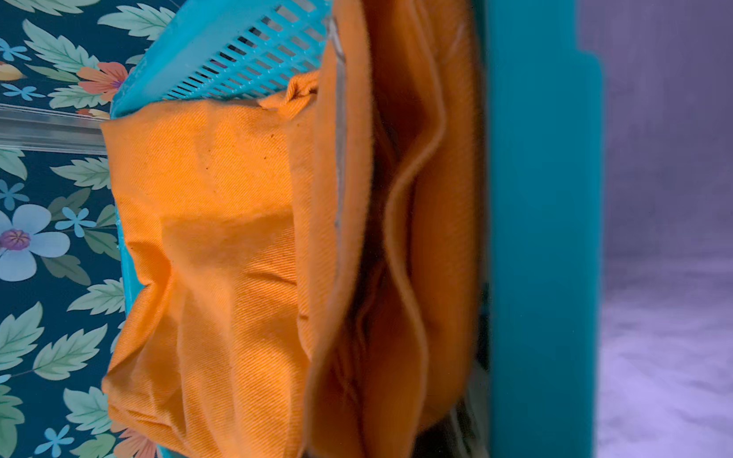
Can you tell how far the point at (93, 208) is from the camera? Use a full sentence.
The range from the camera to the point at (93, 208) is 387 mm.
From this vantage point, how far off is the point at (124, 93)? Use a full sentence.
The point at (124, 93) appears at a camera distance of 221 mm.
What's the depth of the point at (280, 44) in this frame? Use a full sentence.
The point at (280, 44) has a depth from the camera of 133 mm.
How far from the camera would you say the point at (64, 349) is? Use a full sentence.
The point at (64, 349) is at a depth of 352 mm.
